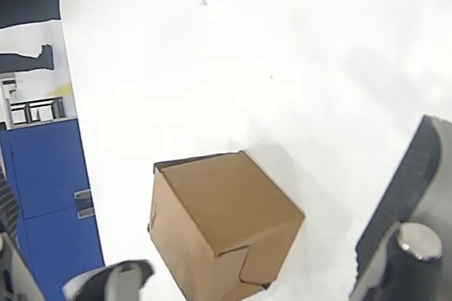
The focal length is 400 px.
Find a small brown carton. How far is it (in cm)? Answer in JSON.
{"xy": [224, 229], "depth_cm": 26.2}
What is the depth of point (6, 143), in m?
1.328
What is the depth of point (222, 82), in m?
0.343
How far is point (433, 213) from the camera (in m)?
0.076
